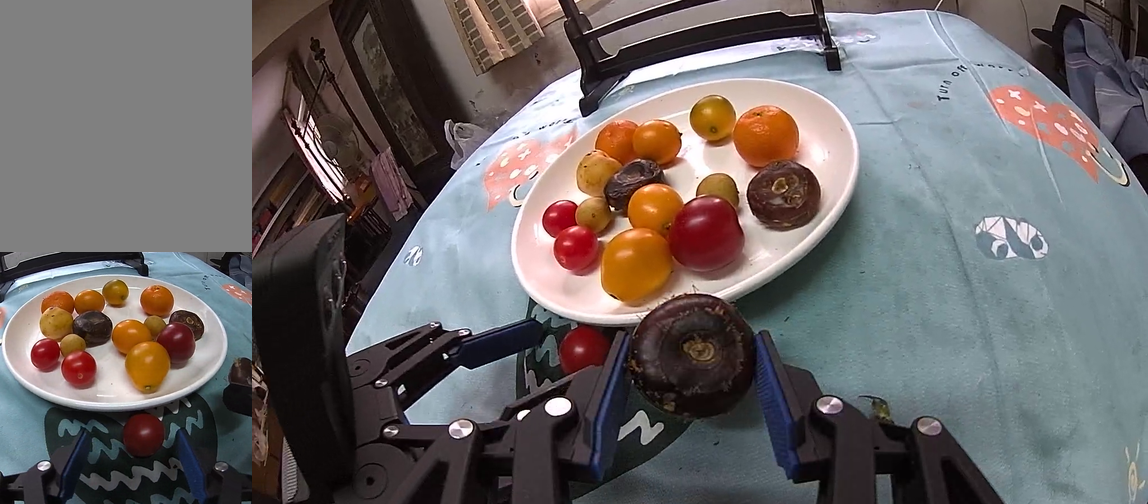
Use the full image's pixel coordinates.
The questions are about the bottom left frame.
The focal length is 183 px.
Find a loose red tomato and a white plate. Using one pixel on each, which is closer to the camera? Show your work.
Loose red tomato: pixel (143, 438), depth ≈ 11.7 cm
White plate: pixel (215, 361), depth ≈ 15.0 cm
Depths: 11.7 < 15.0
Answer: loose red tomato
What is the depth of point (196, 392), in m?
0.17
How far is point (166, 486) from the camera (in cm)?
11.5
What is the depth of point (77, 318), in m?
0.18
